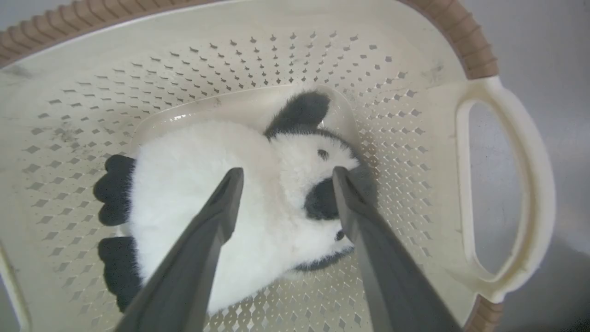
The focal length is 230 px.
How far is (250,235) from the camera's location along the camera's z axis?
14.8cm

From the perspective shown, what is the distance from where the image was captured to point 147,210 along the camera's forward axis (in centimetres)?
14.8

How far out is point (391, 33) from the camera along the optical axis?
0.409 ft

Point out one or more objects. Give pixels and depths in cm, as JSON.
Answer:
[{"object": "laundry basket", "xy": [276, 60], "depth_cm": 17.9}, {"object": "panda plush toy", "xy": [194, 174], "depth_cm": 14.8}]

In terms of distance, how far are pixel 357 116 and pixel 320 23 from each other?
0.113 metres

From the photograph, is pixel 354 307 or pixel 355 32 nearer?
pixel 355 32

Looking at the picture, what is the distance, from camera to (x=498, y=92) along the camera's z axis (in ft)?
0.325

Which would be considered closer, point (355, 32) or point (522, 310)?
point (355, 32)

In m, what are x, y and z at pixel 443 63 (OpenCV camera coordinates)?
(0.079, -0.051, 0.116)

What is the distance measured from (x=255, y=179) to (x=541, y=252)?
151 millimetres

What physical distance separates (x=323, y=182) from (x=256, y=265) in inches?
2.89

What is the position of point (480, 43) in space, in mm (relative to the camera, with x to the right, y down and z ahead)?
(85, -53, 98)

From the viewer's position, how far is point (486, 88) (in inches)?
4.02

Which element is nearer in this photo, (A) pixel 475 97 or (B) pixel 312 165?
(A) pixel 475 97

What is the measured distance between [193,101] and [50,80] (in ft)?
0.374

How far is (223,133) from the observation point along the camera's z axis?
16.2cm

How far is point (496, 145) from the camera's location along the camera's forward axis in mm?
257

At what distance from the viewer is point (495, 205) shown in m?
0.268
